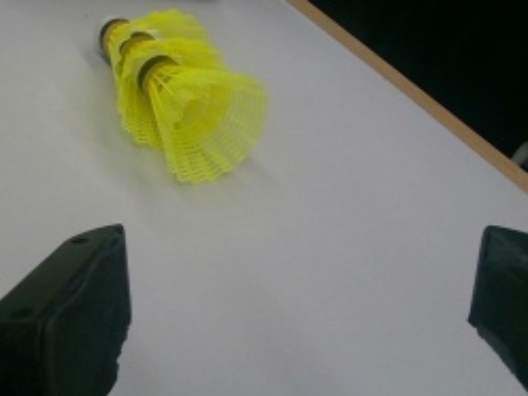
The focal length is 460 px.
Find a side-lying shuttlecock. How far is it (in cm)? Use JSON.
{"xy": [190, 105], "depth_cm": 24.6}
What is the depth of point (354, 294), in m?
0.242
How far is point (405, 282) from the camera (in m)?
0.264
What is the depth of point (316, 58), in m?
0.437
